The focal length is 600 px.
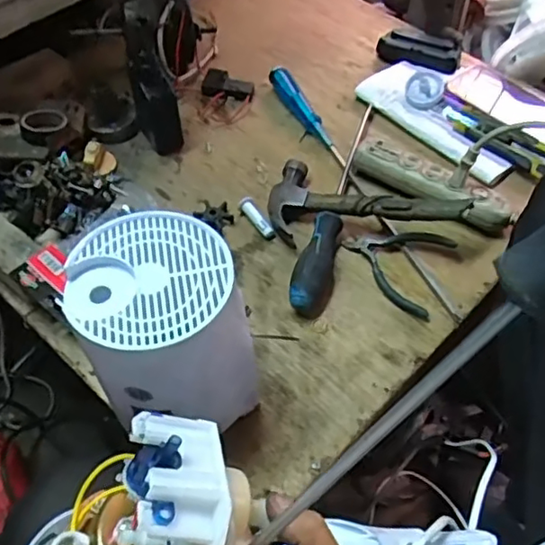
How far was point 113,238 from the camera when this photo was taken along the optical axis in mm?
419

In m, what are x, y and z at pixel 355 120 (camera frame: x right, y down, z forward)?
(0.103, -0.187, 0.737)

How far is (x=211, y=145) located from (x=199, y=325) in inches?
14.70

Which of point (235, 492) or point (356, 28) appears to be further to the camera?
point (356, 28)

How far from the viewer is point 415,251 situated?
23.98 inches

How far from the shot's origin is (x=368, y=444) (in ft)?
0.767

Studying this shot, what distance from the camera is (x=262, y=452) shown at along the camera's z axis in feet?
1.613

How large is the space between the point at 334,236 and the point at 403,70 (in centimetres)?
30.8

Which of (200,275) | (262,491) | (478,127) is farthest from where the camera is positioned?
(478,127)

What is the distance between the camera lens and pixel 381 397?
20.27 inches

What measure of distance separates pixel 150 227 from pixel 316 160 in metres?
0.308

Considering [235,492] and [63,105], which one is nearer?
[235,492]

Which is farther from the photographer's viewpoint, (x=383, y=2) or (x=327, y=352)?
(x=383, y=2)

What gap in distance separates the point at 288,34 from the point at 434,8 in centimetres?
20.1

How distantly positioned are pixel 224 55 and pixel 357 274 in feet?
1.302

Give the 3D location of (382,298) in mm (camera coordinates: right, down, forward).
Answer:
(107, 25, 578)

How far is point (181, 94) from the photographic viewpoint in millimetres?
753

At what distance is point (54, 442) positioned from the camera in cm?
84.2

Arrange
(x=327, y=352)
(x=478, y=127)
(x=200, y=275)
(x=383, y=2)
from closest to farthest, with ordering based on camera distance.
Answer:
(x=200, y=275) < (x=327, y=352) < (x=478, y=127) < (x=383, y=2)

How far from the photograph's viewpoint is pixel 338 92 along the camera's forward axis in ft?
2.527

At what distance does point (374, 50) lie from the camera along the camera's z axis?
2.671ft

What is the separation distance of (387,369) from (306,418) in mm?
87

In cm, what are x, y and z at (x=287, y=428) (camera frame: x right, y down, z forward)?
(1.3, 13.1, 50.3)
